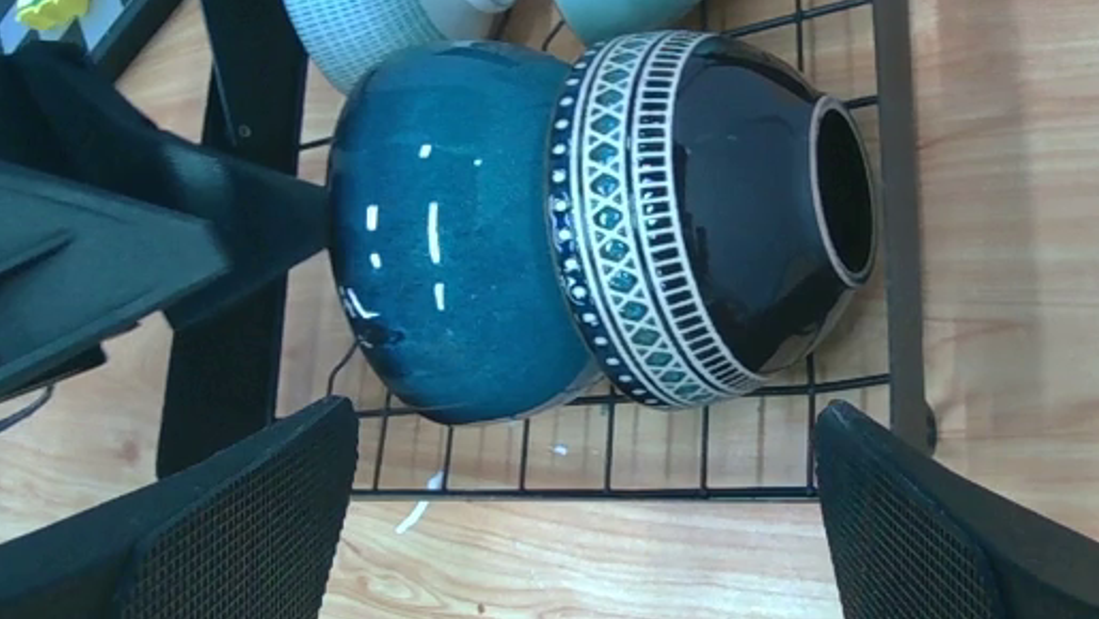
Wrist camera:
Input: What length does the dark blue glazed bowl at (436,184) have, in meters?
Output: roughly 0.107 m
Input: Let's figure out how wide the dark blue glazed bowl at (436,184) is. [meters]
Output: roughly 0.059 m
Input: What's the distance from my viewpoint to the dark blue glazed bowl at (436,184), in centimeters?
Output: roughly 23.8 cm
